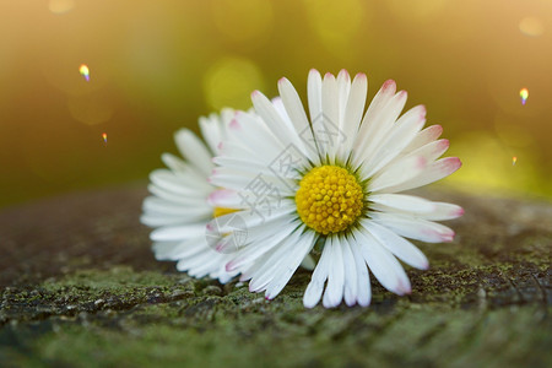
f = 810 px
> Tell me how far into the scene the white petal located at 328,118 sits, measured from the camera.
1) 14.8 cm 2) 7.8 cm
2) 7.8 cm
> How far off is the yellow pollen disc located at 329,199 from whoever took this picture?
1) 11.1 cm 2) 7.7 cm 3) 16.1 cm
2) 7.7 cm
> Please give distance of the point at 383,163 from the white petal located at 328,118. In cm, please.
0.7 cm.
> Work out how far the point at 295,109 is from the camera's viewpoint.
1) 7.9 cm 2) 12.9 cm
1) 7.9 cm
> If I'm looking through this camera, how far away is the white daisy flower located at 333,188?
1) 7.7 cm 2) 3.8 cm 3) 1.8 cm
1) 7.7 cm
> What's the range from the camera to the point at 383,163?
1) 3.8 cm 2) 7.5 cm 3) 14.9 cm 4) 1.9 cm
2) 7.5 cm
